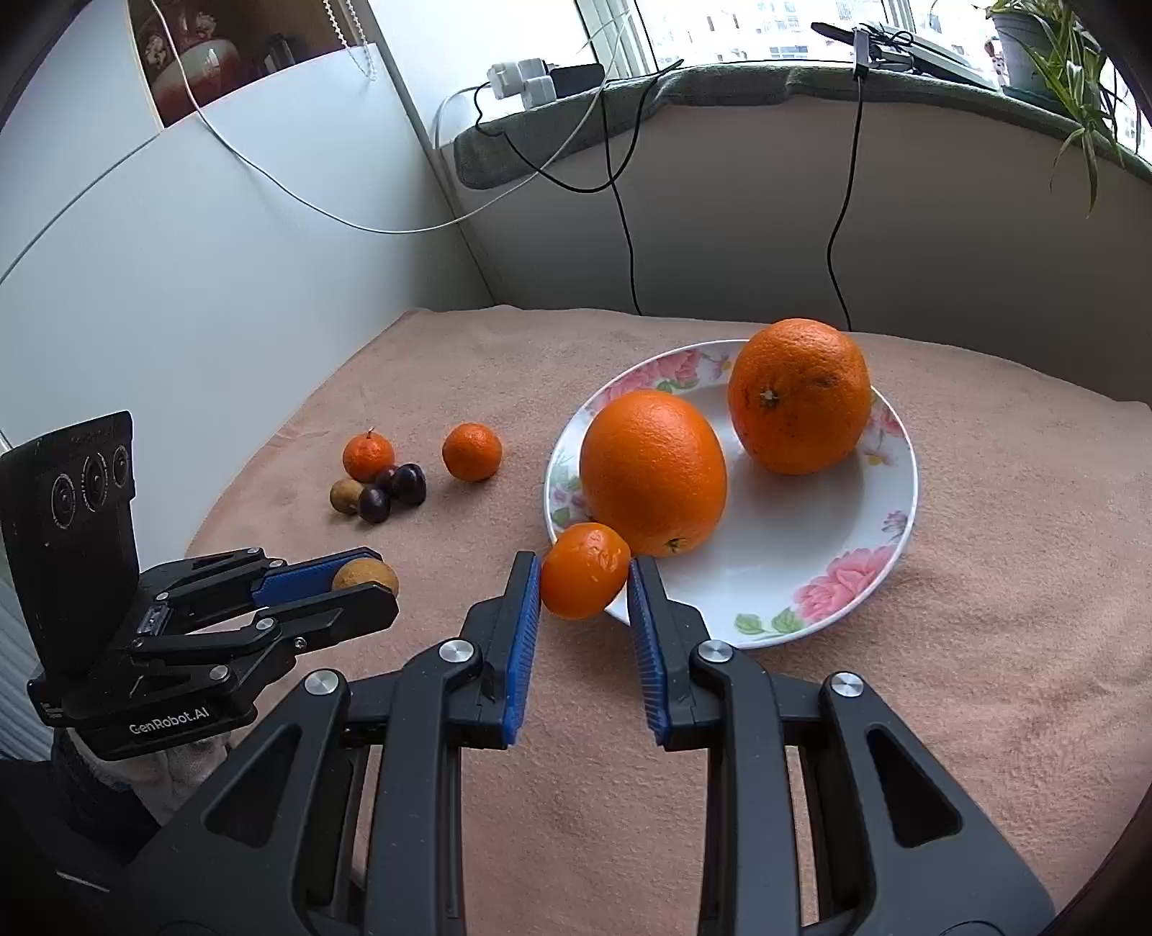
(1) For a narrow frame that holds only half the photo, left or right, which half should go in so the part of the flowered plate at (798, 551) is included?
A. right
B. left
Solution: A. right
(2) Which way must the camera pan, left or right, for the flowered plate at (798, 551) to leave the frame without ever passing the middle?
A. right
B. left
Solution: B. left
